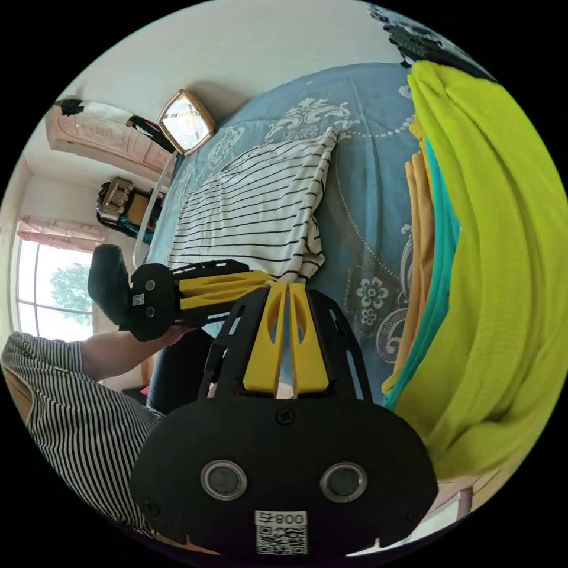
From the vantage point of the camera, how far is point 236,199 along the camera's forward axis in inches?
15.93

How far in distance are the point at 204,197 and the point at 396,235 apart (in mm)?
623

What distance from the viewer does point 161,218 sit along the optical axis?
931 mm

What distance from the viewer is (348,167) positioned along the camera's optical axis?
9.93 inches

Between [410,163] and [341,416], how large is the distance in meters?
0.31

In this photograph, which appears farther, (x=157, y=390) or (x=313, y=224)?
(x=157, y=390)

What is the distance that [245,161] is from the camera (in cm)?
41.7

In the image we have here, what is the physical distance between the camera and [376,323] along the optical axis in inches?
8.25

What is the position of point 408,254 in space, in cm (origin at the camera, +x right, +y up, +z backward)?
(17.0, 4.8, -19.4)

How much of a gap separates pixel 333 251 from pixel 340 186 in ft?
0.42

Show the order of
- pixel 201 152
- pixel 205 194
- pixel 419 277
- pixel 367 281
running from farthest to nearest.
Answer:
pixel 201 152 > pixel 205 194 > pixel 367 281 > pixel 419 277

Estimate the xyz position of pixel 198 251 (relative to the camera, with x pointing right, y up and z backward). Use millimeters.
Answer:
(-286, 118, -483)

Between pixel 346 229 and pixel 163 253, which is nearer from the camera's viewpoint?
pixel 346 229

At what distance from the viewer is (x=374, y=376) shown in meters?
0.20

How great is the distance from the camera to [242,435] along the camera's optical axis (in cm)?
3.9

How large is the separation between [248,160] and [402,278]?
20.26 inches

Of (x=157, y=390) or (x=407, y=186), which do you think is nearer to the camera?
(x=407, y=186)

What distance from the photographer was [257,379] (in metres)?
0.06

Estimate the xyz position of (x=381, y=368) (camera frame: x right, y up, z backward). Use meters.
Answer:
(0.132, -0.112, -0.195)

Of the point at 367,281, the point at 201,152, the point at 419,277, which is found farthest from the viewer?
the point at 201,152

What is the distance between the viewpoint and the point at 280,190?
318mm

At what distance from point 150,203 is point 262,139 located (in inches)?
41.43

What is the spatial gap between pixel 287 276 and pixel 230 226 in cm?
23.6
